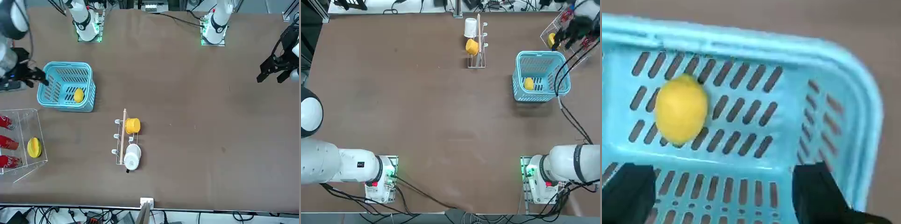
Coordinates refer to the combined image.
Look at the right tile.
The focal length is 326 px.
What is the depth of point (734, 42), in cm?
24.0
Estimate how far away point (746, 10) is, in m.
0.412
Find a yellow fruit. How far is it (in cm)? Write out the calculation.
Position in the image: (681, 110)
Endpoints: (667, 81), (695, 138)
Size in pixels = √((695 − 667)² + (138 − 81)²) = 64 px
Real size ≈ 7.8 cm
Depth = focal length × real size / size in pixels = 326 × 7.8 / 64 = 39.7 cm
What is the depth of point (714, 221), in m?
0.347
